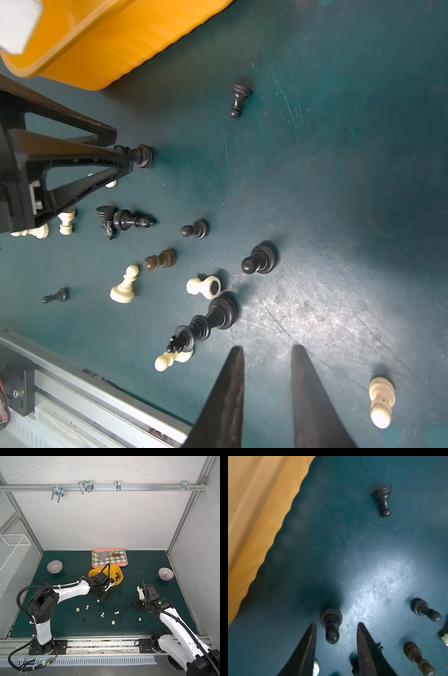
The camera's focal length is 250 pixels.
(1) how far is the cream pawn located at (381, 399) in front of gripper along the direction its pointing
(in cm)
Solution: 3.0 centimeters.
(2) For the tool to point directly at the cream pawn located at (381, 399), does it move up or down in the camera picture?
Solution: Down.
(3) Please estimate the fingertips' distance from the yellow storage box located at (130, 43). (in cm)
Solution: 24.2 centimeters.
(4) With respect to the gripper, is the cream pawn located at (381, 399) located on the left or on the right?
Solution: Right.
